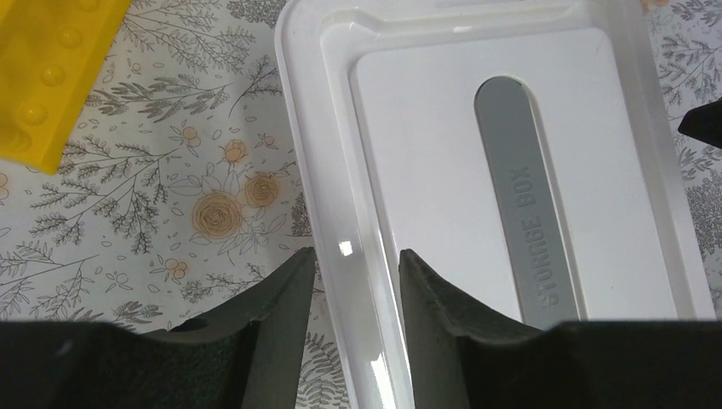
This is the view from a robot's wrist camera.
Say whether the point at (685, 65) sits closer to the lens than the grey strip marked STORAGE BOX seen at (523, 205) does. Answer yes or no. no
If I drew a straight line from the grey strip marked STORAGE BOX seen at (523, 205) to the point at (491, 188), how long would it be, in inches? approx 0.8 in
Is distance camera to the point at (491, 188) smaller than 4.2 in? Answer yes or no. no
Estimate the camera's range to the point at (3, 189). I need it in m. Estimated at 0.270 m.
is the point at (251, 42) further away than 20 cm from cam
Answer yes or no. yes
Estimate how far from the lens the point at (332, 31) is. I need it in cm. Roughly 17.5 cm from the viewpoint.
